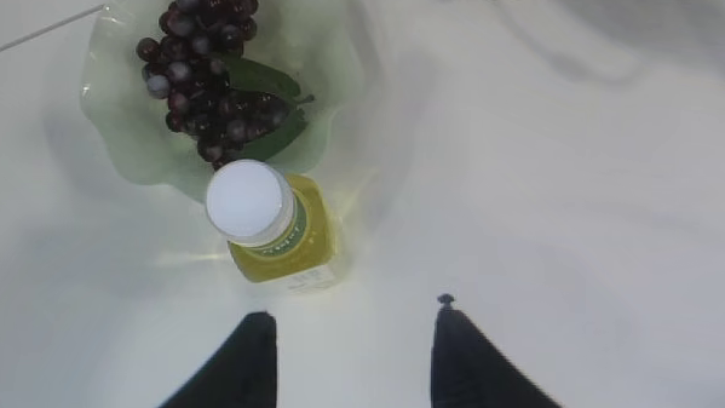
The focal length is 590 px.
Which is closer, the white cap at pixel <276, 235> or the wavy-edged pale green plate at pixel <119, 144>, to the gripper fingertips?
the white cap
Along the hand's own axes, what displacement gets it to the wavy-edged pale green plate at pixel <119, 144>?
left: 17.7 cm / down: 5.5 cm / forward: 34.3 cm
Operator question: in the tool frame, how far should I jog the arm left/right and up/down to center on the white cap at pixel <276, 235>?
left: 3.6 cm / down: 5.0 cm
